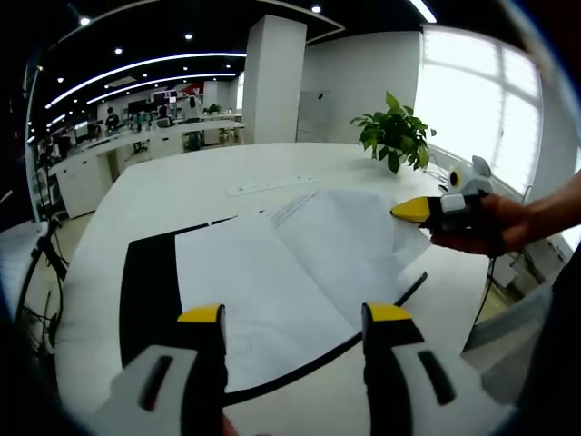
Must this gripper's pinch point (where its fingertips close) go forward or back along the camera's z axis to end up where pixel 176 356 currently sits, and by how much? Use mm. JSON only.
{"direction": "back", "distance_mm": 69}

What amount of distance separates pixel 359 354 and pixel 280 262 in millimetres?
178

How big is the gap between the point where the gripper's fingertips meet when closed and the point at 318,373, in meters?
0.119

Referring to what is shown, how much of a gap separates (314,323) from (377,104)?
285.1 cm

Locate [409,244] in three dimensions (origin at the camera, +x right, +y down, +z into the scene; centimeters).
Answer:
(14.6, 3.3, 20.7)

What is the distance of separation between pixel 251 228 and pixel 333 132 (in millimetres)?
3070

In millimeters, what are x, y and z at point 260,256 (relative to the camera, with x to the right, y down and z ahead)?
(-51, 61, 296)

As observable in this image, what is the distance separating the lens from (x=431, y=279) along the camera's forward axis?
0.275m

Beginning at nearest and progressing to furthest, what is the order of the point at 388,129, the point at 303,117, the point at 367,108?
the point at 388,129 → the point at 367,108 → the point at 303,117

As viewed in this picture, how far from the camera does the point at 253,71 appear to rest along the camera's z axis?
217.6 cm

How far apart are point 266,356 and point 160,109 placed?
4.984 m

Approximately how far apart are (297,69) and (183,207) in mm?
2961

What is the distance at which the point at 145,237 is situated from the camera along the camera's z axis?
30.4 cm

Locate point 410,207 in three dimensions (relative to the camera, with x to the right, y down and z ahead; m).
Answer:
(0.142, -0.013, 0.199)

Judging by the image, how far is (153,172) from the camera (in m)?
0.618

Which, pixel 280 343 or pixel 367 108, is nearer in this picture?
pixel 280 343

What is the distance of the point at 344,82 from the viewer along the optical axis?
243.9cm

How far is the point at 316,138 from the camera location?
3.302 m

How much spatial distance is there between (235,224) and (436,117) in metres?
2.524

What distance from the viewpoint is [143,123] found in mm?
3447

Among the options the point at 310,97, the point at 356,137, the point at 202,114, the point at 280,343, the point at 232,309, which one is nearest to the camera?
the point at 280,343

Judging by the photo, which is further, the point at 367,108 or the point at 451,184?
the point at 367,108

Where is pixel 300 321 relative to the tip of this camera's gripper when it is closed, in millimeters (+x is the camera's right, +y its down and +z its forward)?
(5, 65, 91)

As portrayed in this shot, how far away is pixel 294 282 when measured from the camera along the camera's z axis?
0.846ft

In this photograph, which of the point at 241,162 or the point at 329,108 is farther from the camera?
the point at 329,108

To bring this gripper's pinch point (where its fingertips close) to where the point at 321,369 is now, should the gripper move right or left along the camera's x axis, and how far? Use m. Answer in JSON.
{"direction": "right", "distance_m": 0.028}

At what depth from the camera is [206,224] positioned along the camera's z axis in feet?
1.192
